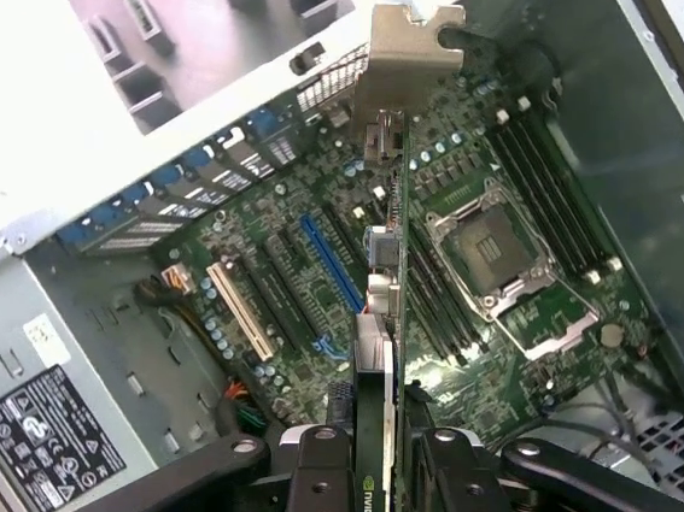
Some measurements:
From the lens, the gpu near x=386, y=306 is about 15 cm away.
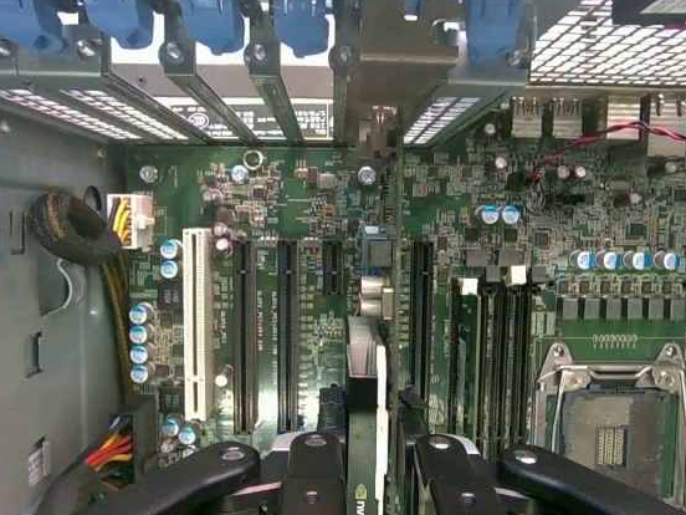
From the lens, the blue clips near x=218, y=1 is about 10 cm away.
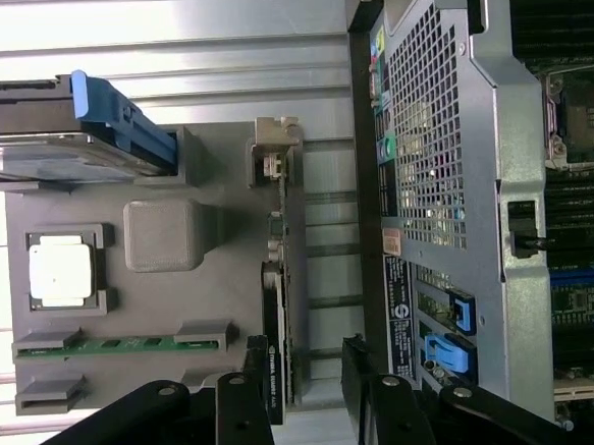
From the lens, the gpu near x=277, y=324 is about 22 cm away.
